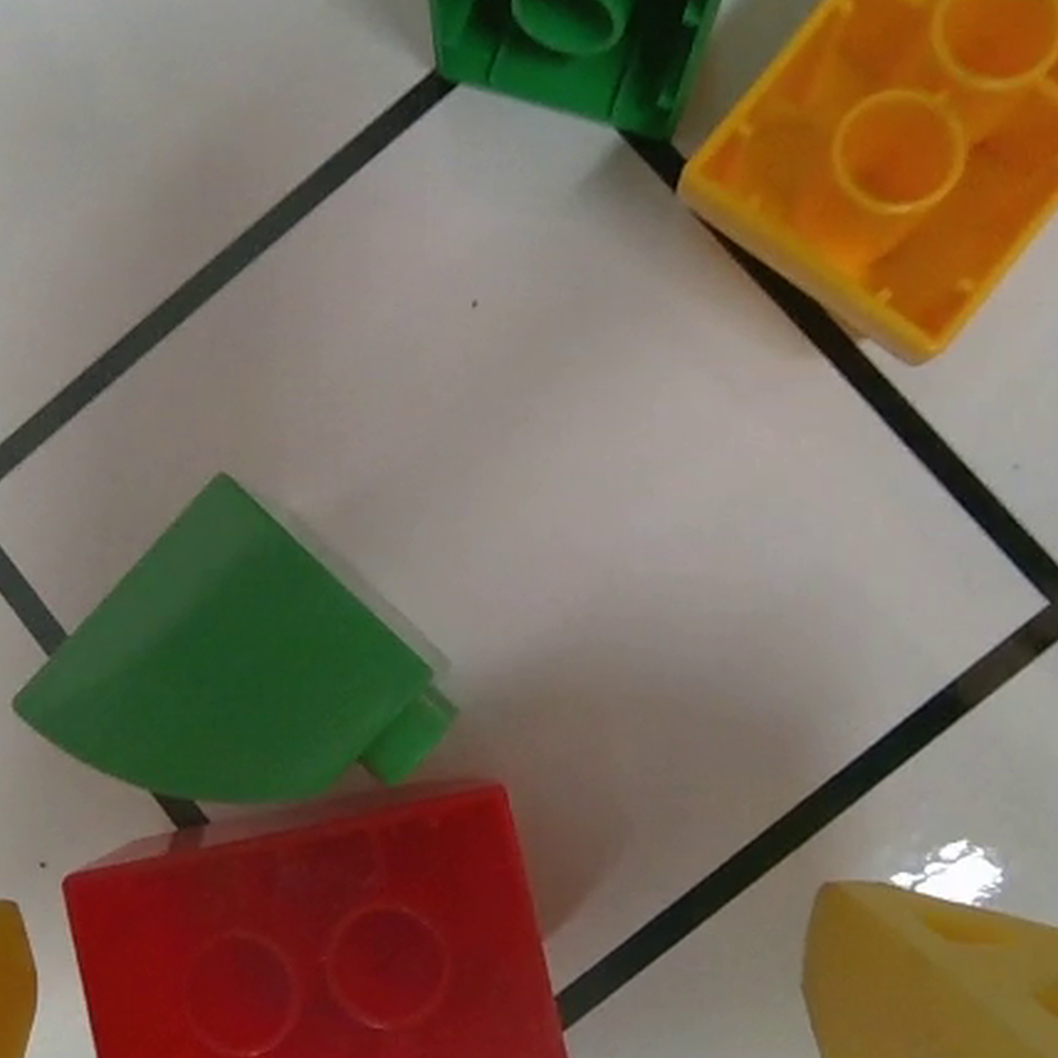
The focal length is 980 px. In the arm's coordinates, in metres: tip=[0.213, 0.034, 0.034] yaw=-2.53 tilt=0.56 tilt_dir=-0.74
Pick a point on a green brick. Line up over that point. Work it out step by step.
Green brick: pixel (579, 45)
Spot straight below the gripper: (419, 935)
Error right in the picture: about 0.020 m
Error up in the picture: about 0.097 m
Picture right, in the arm's axes = (cos(yaw), sin(yaw)) = (cos(-2.53), sin(-2.53)) = (-0.819, -0.574)
Picture up, in the arm's axes = (-sin(yaw), cos(yaw)) = (0.574, -0.819)
Move = error right * picture right + error up * picture up = 0.020 * (-0.819, -0.574) + 0.097 * (0.574, -0.819) = (0.039, -0.091) m
Goal = tip + move = (0.213, 0.034) + (0.039, -0.091) = (0.252, -0.057) m
Length of the move = sqrt(0.039^2 + (-0.091)^2) = 0.099 m
Lined up to begin with (within 0.02 m)? 0.099 >= 0.02, so no
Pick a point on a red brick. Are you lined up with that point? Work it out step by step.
Red brick: pixel (317, 970)
Spot straight below the gripper: (419, 935)
Error right in the picture: about -0.010 m
Error up in the picture: about -0.004 m
Picture right, in the arm's axes = (cos(yaw), sin(yaw)) = (cos(-2.53), sin(-2.53)) = (-0.819, -0.574)
Picture up, in the arm's axes = (-sin(yaw), cos(yaw)) = (0.574, -0.819)
Move = error right * picture right + error up * picture up = -0.010 * (-0.819, -0.574) + (-0.004) * (0.574, -0.819) = (0.006, 0.009) m
Goal = tip + move = (0.213, 0.034) + (0.006, 0.009) = (0.219, 0.043) m
Length of the move = sqrt(0.006^2 + 0.009^2) = 0.011 m
Lined up (within 0.02 m)? 0.011 < 0.02, so yes
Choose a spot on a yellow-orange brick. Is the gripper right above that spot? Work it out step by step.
Yellow-orange brick: pixel (925, 144)
Spot straight below the gripper: (419, 935)
Error right in the picture: about 0.053 m
Error up in the picture: about 0.078 m
Picture right, in the arm's axes = (cos(yaw), sin(yaw)) = (cos(-2.53), sin(-2.53)) = (-0.819, -0.574)
Picture up, in the arm's axes = (-sin(yaw), cos(yaw)) = (0.574, -0.819)
Move = error right * picture right + error up * picture up = 0.053 * (-0.819, -0.574) + 0.078 * (0.574, -0.819) = (0.001, -0.094) m
Goal = tip + move = (0.213, 0.034) + (0.001, -0.094) = (0.214, -0.060) m
Length of the move = sqrt(0.001^2 + (-0.094)^2) = 0.094 m
Lined up (within 0.02 m)? 0.094 >= 0.02, so no
